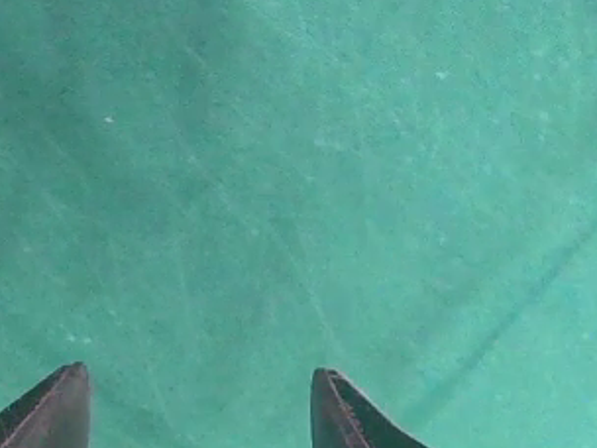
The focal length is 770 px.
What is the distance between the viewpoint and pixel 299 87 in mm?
210

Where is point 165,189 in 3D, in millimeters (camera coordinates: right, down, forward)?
(-36, -9, 206)

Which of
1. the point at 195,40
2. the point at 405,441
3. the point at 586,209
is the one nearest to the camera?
the point at 405,441

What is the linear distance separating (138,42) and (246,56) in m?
0.028

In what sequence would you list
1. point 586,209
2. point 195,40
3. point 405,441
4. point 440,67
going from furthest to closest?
point 586,209 > point 440,67 > point 195,40 > point 405,441

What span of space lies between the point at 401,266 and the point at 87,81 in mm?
104

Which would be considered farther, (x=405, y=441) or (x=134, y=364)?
(x=134, y=364)

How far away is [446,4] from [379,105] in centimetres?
3.1

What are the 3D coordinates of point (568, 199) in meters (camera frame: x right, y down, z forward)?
(0.082, -0.007, 0.242)

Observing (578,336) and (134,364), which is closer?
(134,364)

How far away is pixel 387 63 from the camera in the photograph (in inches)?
8.46

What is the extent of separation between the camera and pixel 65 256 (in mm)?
203

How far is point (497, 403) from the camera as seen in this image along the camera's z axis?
25.7 centimetres

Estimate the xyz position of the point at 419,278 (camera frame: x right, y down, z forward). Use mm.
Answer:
(36, 17, 235)

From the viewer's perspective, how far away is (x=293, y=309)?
226mm

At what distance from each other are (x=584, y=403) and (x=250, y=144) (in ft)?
0.491

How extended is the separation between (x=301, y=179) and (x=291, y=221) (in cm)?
1.2

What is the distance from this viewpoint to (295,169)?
0.707 feet

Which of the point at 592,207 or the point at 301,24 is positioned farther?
the point at 592,207

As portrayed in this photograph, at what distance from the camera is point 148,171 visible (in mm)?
204

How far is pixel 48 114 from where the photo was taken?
7.58 inches

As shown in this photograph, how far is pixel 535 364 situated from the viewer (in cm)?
25.7

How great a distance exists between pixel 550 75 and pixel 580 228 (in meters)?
0.049
